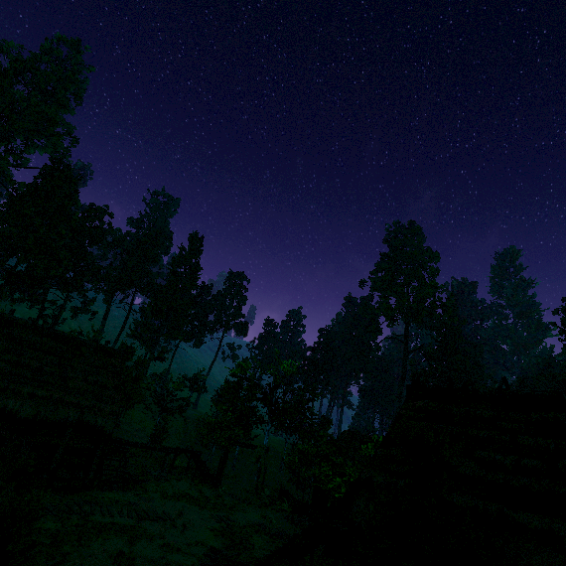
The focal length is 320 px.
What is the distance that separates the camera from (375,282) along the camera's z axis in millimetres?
70570

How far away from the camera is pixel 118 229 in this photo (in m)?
61.9

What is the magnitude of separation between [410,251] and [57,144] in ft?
228

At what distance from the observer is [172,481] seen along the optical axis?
22.2 metres

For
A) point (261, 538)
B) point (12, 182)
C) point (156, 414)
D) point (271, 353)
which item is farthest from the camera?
point (271, 353)

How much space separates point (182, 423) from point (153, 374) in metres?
17.6

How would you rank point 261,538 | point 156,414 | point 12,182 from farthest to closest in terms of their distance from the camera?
1. point 12,182
2. point 156,414
3. point 261,538

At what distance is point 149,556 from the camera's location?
11574 mm

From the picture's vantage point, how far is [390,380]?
235 feet

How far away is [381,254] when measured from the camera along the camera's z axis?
228 feet

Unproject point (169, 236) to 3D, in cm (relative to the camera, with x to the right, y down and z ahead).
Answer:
(-2455, -1002, 6828)

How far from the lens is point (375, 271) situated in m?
74.2

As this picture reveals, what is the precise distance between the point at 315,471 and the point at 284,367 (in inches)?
629

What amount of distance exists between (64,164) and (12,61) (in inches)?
1074

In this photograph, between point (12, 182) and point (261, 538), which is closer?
point (261, 538)

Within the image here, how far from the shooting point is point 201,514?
57.0ft

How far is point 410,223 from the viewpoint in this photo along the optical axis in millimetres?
74071

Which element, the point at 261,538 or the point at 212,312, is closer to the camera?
the point at 261,538

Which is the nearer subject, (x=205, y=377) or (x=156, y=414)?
(x=156, y=414)

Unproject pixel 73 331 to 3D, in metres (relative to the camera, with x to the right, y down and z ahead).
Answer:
(-32.59, 7.51, 49.30)

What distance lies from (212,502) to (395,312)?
2008 inches

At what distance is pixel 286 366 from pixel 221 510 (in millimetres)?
21617

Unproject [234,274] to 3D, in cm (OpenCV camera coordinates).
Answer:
(-1096, -195, 7257)
